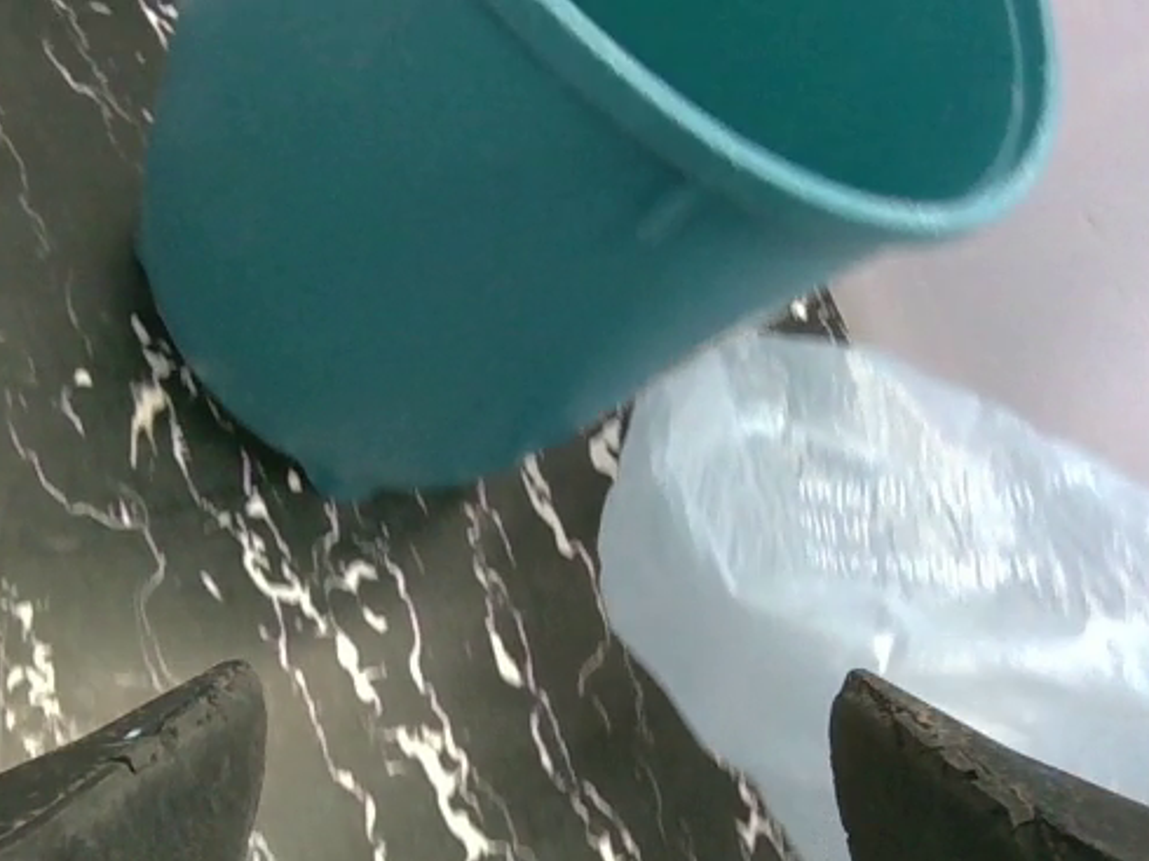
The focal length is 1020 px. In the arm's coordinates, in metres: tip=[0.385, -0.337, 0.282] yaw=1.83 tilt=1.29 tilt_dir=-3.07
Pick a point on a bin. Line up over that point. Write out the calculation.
Bin: at (524, 209)
Where the gripper would land: (146, 837)
Gap right in the image ≈ 0.022 m
Gap up in the image ≈ 0.130 m
Image right, in the arm's axes = (cos(yaw), sin(yaw)) = (cos(1.83), sin(1.83)) = (-0.256, 0.967)
Image up, in the arm's axes = (-sin(yaw), cos(yaw)) = (-0.967, -0.256)
Move = gap right × image right + gap up × image up = 0.022 × (-0.256, 0.967) + 0.130 × (-0.967, -0.256) = (-0.131, -0.012) m
Goal = tip + move = (0.385, -0.337) + (-0.131, -0.012) = (0.254, -0.349) m
Length of the move = √((-0.131)² + (-0.012)²) = 0.132 m
Lined up to begin with (within 0.02 m)? 0.132 ≥ 0.02, so no
